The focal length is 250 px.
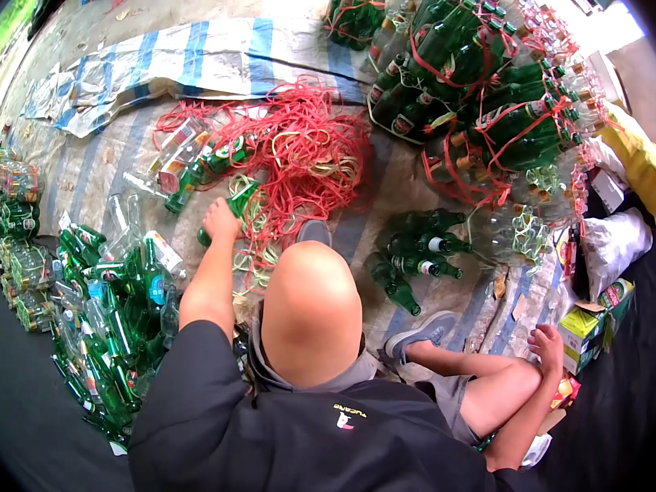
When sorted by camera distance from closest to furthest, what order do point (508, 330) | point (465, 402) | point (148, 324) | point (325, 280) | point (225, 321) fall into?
1. point (325, 280)
2. point (225, 321)
3. point (465, 402)
4. point (148, 324)
5. point (508, 330)

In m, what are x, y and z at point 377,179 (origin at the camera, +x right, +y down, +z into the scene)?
(0.155, -0.206, 0.764)

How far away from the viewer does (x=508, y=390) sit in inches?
14.82

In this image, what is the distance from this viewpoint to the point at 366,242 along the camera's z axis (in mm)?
787

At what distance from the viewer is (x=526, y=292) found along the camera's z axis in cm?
83.4

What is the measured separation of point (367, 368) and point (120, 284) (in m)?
0.868

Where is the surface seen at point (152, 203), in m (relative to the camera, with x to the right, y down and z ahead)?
(-0.613, -0.144, 0.722)

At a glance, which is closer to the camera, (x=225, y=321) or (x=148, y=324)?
(x=225, y=321)

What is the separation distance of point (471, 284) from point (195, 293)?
0.870 m

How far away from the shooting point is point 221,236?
0.573 metres

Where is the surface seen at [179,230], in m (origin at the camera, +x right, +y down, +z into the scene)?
(-0.508, -0.049, 0.755)

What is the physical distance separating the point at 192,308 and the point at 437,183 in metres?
0.731

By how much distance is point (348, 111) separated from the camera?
73.7cm

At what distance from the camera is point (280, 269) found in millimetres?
280

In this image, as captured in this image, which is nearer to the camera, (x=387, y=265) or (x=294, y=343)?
(x=294, y=343)

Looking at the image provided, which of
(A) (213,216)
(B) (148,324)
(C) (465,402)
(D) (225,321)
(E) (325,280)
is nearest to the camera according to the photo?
(E) (325,280)

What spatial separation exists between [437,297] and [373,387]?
1.955ft

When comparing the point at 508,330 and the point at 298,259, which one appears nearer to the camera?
the point at 298,259

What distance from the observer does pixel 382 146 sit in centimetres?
74.0

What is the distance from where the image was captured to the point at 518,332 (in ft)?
2.763

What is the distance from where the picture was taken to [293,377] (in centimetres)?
29.3

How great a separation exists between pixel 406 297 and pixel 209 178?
691 millimetres

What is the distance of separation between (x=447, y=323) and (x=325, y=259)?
0.716 m
